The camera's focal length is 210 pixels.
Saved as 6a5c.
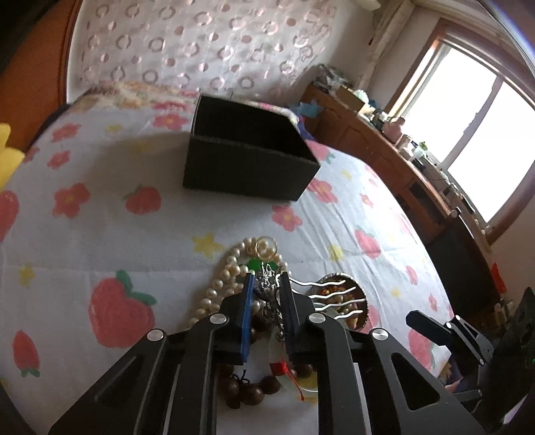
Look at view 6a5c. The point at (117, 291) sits 105 millimetres from the camera.
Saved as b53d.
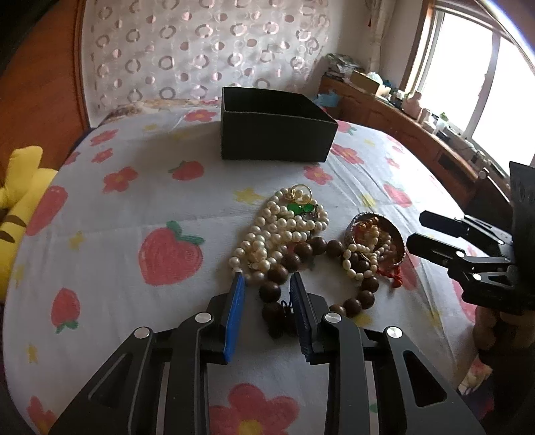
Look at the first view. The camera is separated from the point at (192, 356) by 55 millimetres.
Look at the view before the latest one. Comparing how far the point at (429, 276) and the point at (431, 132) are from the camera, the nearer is the point at (429, 276).
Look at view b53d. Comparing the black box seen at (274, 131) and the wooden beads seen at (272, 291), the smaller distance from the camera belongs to the wooden beads.
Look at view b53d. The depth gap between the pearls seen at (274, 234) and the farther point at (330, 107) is 1449 millimetres.
